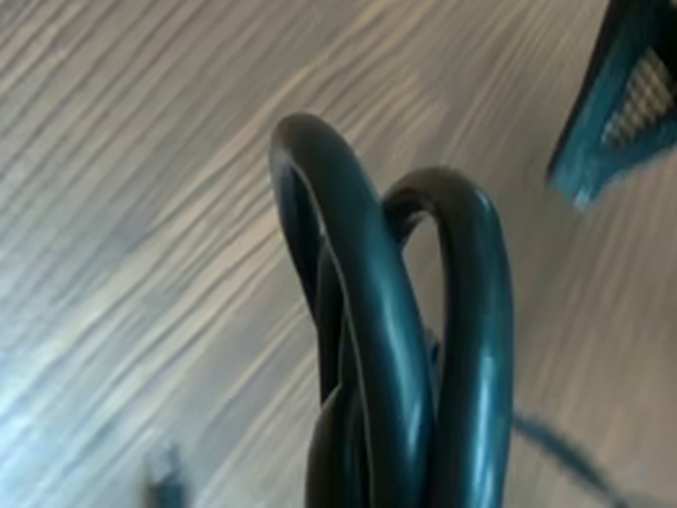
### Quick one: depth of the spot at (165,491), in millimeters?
approx. 330 millimeters

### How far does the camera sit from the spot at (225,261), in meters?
approx. 0.375 meters

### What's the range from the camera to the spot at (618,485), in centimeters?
approx. 40.7 centimeters

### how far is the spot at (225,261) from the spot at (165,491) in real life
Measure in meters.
approx. 0.101 meters

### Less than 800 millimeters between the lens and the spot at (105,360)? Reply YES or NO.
YES

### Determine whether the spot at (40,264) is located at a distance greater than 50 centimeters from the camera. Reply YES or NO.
NO

